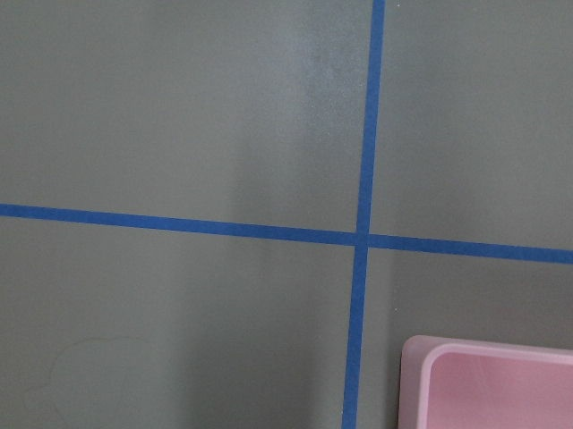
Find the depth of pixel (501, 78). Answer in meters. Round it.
0.32 meters

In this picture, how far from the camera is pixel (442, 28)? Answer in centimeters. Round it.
33 centimeters

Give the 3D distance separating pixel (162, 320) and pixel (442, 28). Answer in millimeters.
319 millimeters

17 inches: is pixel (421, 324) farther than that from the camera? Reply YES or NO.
NO

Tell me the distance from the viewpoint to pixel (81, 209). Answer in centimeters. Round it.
34 centimeters

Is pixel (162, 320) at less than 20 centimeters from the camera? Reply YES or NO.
NO

